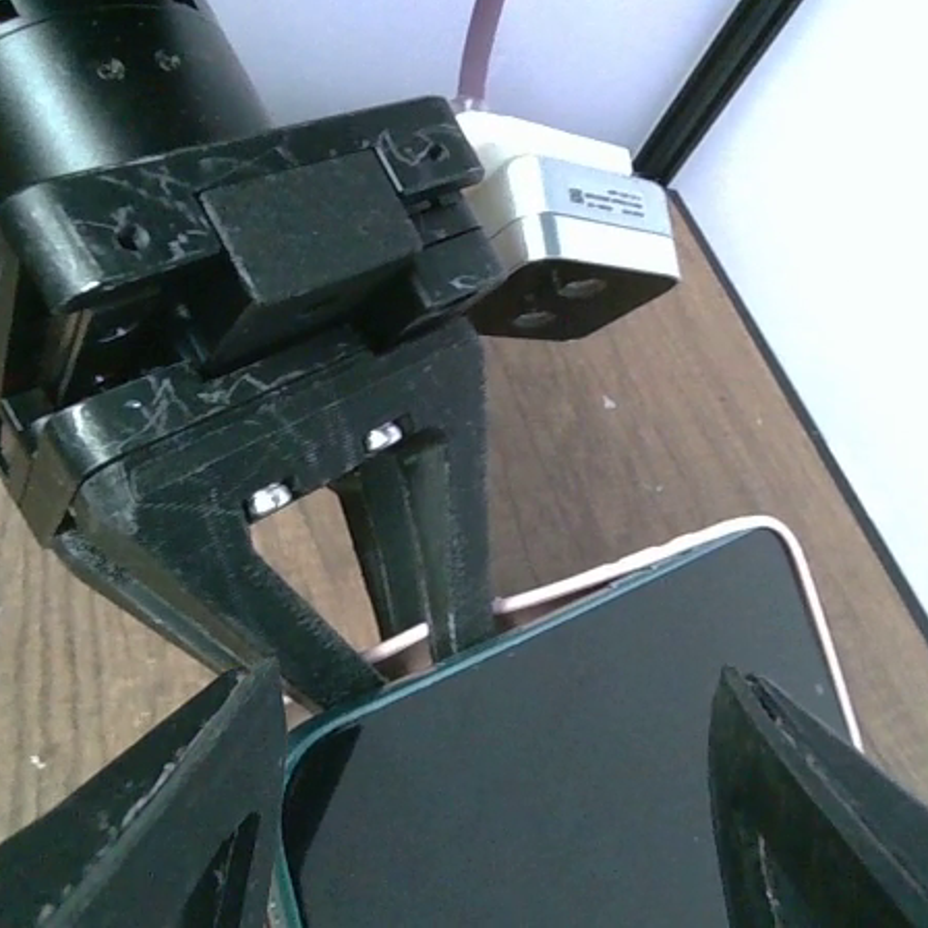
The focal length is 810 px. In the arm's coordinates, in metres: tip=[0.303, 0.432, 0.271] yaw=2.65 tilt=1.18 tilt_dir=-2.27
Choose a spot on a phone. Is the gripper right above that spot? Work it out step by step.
Phone: at (518, 784)
Spot straight below the gripper: (424, 788)
Offset right in the picture: about 0.018 m
Offset up in the picture: about 0.004 m
Picture right, in the arm's axes = (cos(yaw), sin(yaw)) = (cos(2.65), sin(2.65)) = (-0.882, 0.472)
Picture up, in the arm's axes = (-sin(yaw), cos(yaw)) = (-0.472, -0.882)
Move = offset right * picture right + offset up * picture up = 0.018 * (-0.882, 0.472) + 0.004 * (-0.472, -0.882) = (-0.018, 0.005) m
Target = tip + move = (0.303, 0.432) + (-0.018, 0.005) = (0.285, 0.437) m
Distance to move = sqrt((-0.018)^2 + 0.005^2) = 0.019 m
Lined up (within 0.02 m)? 0.019 < 0.02, so yes
